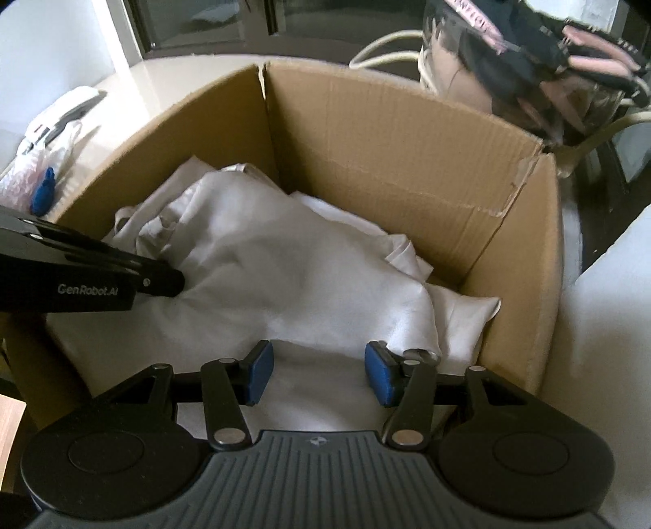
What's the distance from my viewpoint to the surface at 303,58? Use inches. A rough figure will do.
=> 33
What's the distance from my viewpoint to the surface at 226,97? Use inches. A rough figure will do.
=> 10
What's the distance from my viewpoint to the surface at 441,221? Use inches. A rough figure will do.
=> 11
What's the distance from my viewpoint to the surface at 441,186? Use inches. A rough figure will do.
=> 10
